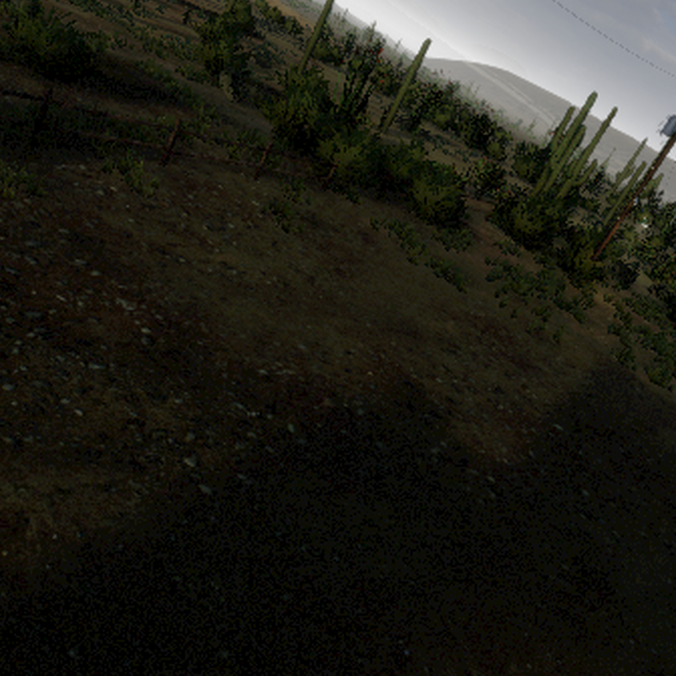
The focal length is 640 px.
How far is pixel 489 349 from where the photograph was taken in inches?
517

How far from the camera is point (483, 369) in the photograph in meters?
11.9

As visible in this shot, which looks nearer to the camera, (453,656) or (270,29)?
(453,656)

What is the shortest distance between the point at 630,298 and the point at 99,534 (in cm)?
2369

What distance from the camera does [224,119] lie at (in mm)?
19181

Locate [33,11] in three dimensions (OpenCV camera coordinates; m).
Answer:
(-9.55, -10.48, 21.53)

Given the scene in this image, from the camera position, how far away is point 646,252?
43.6 meters

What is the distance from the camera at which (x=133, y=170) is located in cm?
1143

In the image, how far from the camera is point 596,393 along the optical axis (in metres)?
13.9

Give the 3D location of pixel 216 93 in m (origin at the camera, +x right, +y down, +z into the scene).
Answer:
(-4.32, -9.01, 24.01)

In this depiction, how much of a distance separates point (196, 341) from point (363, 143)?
11.7 meters

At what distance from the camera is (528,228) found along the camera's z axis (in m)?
22.6

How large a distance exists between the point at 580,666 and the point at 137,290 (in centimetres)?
660

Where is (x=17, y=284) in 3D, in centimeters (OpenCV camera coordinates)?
(-348, -61, 760)

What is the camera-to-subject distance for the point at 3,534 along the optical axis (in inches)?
185

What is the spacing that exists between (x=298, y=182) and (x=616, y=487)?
9921 mm

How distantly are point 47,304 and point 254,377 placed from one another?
2.35 meters

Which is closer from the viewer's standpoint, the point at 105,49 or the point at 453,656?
the point at 453,656

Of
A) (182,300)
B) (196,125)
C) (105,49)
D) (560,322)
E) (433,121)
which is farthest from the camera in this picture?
(433,121)

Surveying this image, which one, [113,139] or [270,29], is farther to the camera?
[270,29]

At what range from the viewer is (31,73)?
581 inches

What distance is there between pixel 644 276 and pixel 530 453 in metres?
32.0

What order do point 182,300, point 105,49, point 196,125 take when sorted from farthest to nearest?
1. point 105,49
2. point 196,125
3. point 182,300
